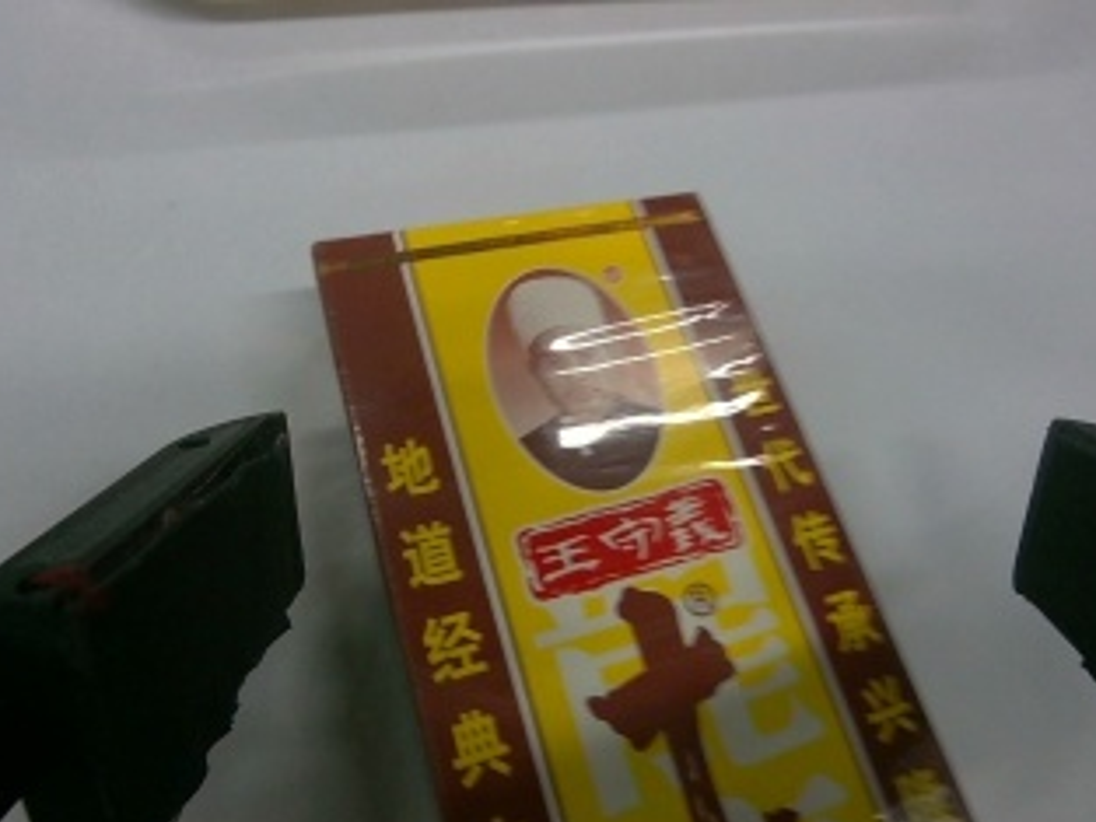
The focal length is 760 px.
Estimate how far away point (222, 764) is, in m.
0.095
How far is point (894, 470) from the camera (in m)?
0.134
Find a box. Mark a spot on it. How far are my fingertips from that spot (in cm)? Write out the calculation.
Where the fingertips would meet: pixel (653, 470), depth: about 11.4 cm
Box: pixel (667, 694), depth: about 8.7 cm
Forward = object depth - fingertip depth = 8.7 - 11.4 = -2.7 cm
Right of the fingertips: about -0.1 cm
Down from the fingertips: about 2.4 cm
Total distance = sqrt(forward^2 + right^2 + down^2) = sqrt((-2.7)^2 + (-0.1)^2 + 2.4^2) = 3.6 cm
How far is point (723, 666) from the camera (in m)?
0.089
